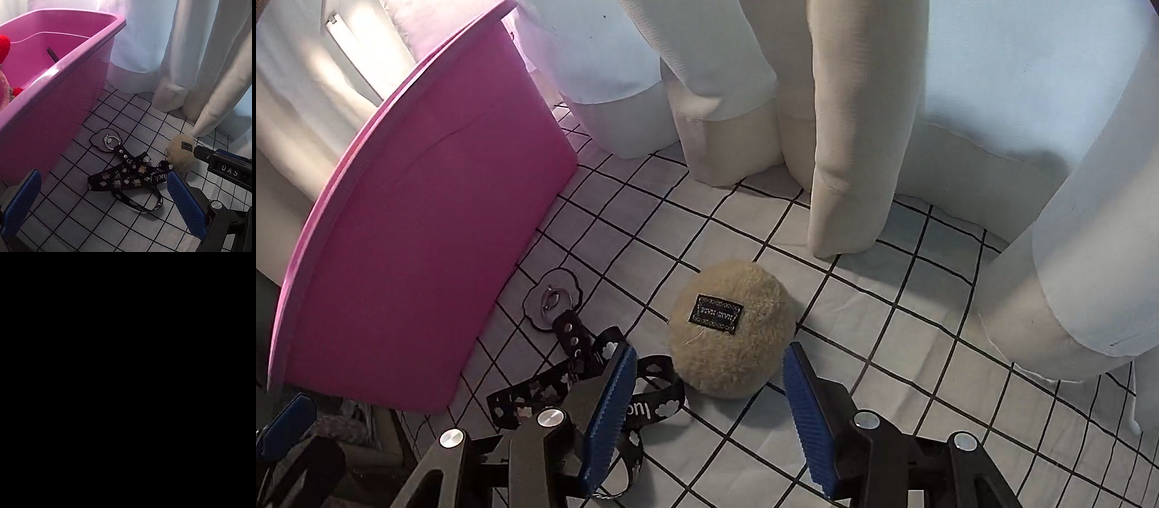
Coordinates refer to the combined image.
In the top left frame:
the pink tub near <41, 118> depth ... 15 centimetres
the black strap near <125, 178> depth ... 25 centimetres
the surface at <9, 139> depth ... 11 centimetres
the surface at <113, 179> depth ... 24 centimetres
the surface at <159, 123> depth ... 36 centimetres
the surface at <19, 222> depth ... 6 centimetres
